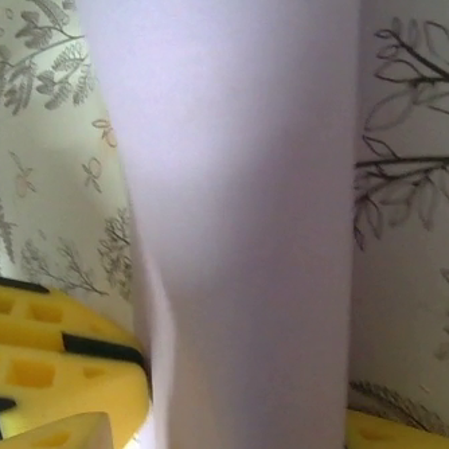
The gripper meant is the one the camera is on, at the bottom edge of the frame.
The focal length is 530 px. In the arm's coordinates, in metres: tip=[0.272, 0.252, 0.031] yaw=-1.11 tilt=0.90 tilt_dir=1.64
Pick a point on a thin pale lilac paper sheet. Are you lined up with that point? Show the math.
Thin pale lilac paper sheet: at (219, 15)
Going straight down, the gripper lands at: (213, 433)
Gap right in the picture ≈ 0.001 m
Gap up in the picture ≈ 0.071 m
Picture right, in the arm's axes = (cos(yaw), sin(yaw)) = (cos(-1.11), sin(-1.11)) = (0.445, -0.896)
Picture up, in the arm's axes = (-sin(yaw), cos(yaw)) = (0.896, 0.445)
Move = gap right × picture right + gap up × picture up = 0.001 × (0.445, -0.896) + 0.071 × (0.896, 0.445) = (0.064, 0.031) m
New position = tip + move = (0.272, 0.252) + (0.064, 0.031) = (0.336, 0.283) m
Length of the move = √(0.064² + 0.031²) = 0.071 m
Lined up (within 0.02 m)? 0.071 ≥ 0.02, so no
